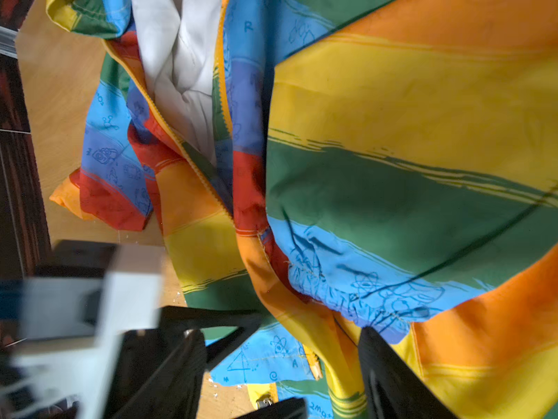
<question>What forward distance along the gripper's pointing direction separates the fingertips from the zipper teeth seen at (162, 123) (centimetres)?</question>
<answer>~16 cm</answer>
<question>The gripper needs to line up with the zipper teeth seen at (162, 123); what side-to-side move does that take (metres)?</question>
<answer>0.10 m left</answer>
